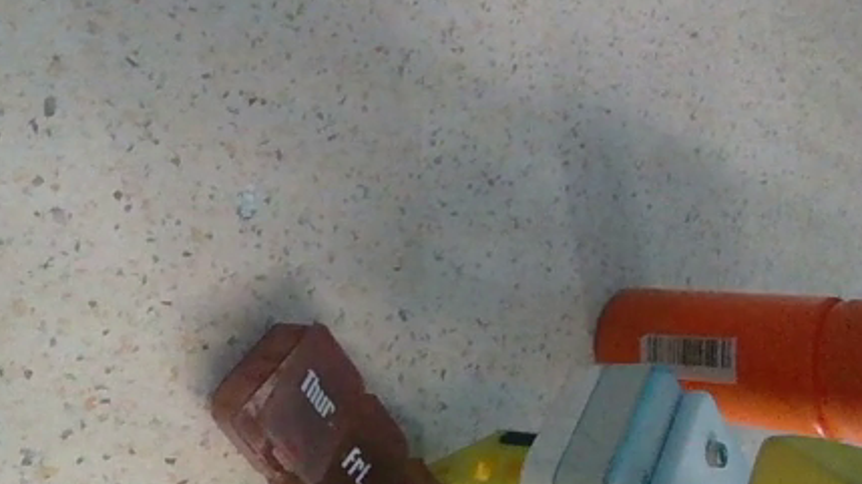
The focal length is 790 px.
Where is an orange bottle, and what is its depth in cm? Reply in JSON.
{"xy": [760, 360], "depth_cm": 28.3}
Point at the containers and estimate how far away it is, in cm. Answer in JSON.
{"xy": [344, 474], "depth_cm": 22.7}
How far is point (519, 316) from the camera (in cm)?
31.2
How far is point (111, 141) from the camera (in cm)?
21.5
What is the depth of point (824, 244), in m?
0.492
